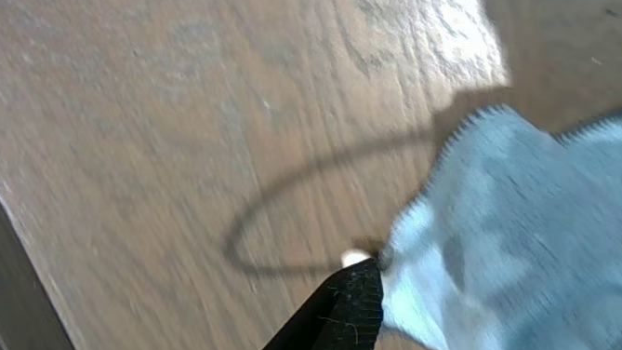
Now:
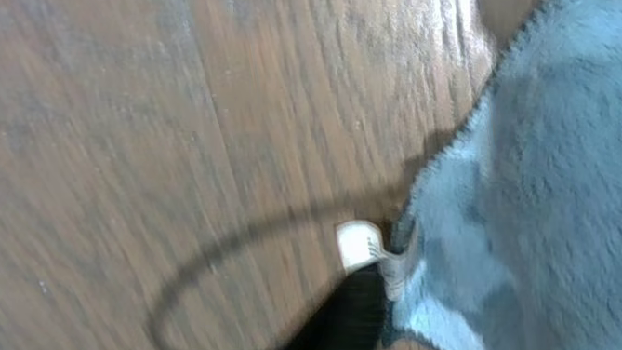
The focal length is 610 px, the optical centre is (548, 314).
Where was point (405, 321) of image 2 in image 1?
[392, 320]
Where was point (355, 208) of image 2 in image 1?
[354, 242]
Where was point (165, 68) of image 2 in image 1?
[225, 157]
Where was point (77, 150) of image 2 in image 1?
[163, 212]
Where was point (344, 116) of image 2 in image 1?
[345, 183]
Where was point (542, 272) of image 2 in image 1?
[471, 279]
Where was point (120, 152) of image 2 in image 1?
[192, 212]
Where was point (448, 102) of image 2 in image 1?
[413, 172]
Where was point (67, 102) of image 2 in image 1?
[158, 181]
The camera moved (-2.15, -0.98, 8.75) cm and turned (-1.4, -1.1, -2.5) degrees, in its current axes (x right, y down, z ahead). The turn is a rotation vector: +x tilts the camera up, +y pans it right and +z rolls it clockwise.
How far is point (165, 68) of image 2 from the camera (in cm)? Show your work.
Same point in image 1: (225, 157)
Lens distortion: small
Corrected for the turn = (225, 157) rotated by (1.4, 1.1, 2.5) degrees = (245, 129)
Disparity in x = 245 - 165 = 80 px
Pixels from centre = 245 - 548 = -303 px
Depth = (focal length · move right - pixels from centre · move ahead) / disparity = (610 · (-2.15) - (-303) · 8.75) / 80 = (-1311.5 - (-2651.25)) / 80 = 1339.75 / 80 = 16.7 cm
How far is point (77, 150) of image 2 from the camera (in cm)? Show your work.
Same point in image 1: (163, 212)
Lens distortion: small
Corrected for the turn = (163, 212) rotated by (1.4, 1.1, 2.5) degrees = (183, 182)
Disparity in x = 183 - 77 = 106 px
Pixels from centre = 183 - 548 = -365 px
Depth = (focal length · move right - pixels from centre · move ahead) / disparity = (610 · (-2.15) - (-365) · 8.75) / 106 = (-1311.5 - (-3193.75)) / 106 = 1882.25 / 106 = 17.8 cm
